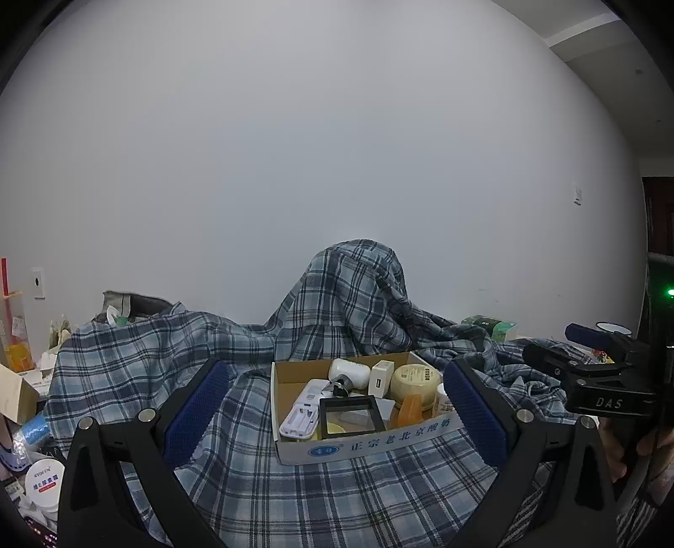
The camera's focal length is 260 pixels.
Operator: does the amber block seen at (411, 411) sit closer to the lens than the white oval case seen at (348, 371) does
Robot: yes
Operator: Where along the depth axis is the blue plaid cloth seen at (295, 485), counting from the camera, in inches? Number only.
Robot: 7.7
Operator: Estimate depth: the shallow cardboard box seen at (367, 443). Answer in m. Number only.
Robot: 0.234
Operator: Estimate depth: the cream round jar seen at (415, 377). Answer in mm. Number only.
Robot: 333
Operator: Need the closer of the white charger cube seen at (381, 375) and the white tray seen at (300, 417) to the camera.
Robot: white tray
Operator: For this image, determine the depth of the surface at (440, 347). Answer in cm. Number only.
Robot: 46.7
